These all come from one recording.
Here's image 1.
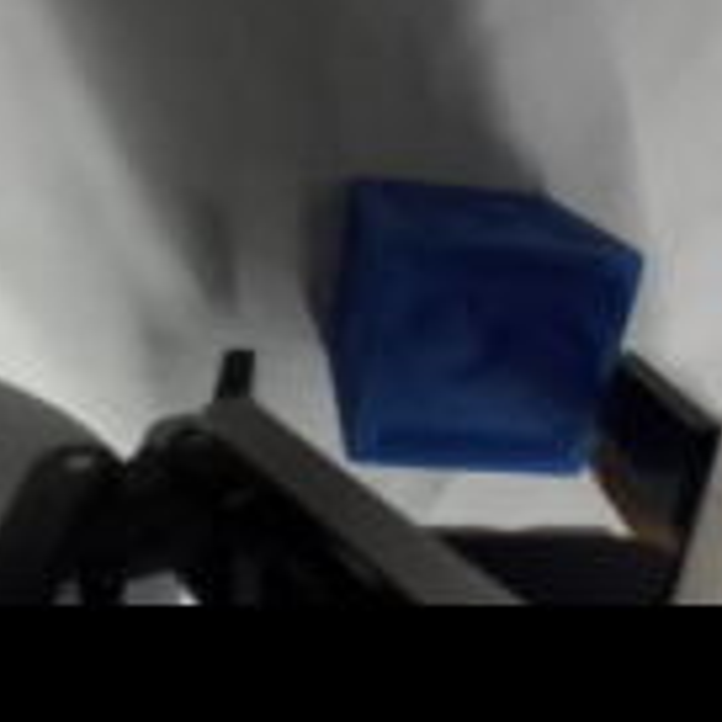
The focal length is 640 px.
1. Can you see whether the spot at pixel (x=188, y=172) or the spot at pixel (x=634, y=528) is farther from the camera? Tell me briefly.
The spot at pixel (x=634, y=528) is the more distant one.
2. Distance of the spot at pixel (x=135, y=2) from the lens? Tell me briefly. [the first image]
Roughly 14.5 centimetres from the viewpoint.
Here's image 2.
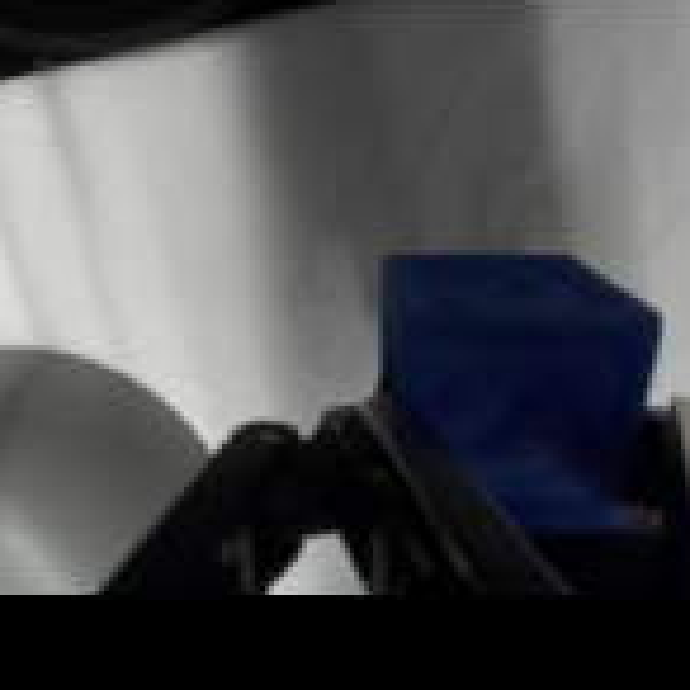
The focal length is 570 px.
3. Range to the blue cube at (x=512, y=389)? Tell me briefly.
It's about 11.8 centimetres away.
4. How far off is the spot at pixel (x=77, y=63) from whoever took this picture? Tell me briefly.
20.1 centimetres, roughly.
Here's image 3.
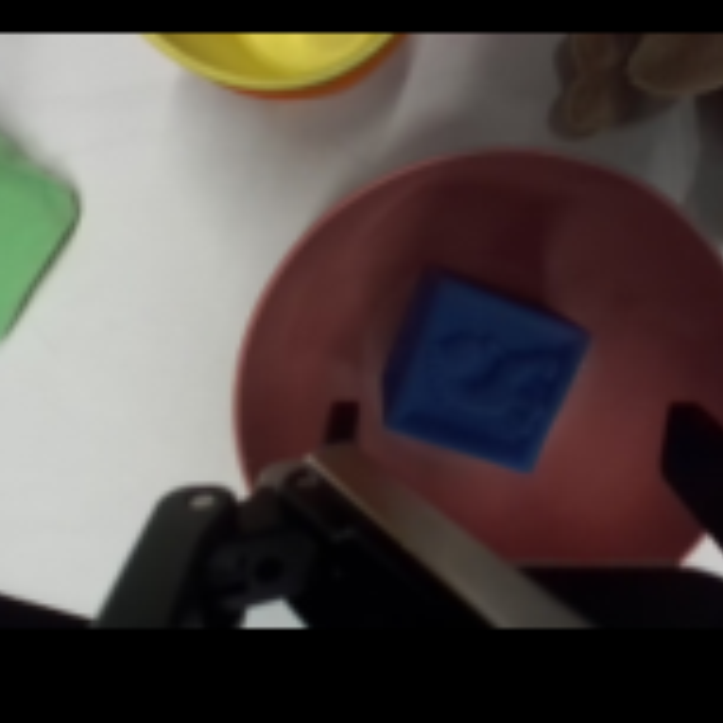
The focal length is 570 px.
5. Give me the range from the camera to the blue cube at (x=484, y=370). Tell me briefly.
Approximately 20.9 centimetres.
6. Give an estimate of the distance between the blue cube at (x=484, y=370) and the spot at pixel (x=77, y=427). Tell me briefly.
It comes to 17.9 centimetres.
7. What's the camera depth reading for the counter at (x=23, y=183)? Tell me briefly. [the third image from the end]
Around 16.0 centimetres.
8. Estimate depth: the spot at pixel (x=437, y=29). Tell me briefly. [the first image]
It's about 15.8 centimetres away.
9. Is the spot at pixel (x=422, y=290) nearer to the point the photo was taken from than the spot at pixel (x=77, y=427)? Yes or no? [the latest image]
yes
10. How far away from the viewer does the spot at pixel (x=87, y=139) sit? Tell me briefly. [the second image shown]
20.7 centimetres, roughly.
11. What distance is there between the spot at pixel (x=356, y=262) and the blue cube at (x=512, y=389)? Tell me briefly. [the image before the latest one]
I get 10.9 centimetres.
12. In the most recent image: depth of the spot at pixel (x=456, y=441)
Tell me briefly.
The spot at pixel (x=456, y=441) sits about 21.9 centimetres away.
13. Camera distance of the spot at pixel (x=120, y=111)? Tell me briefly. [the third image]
That's 22.4 centimetres.
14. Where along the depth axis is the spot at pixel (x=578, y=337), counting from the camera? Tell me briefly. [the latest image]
It's 20.5 centimetres away.
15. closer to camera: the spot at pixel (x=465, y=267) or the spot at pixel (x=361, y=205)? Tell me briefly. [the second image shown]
The spot at pixel (x=465, y=267) is closer to the camera.
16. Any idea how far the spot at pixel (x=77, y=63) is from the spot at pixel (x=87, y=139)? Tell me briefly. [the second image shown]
Around 2.6 centimetres, point to point.
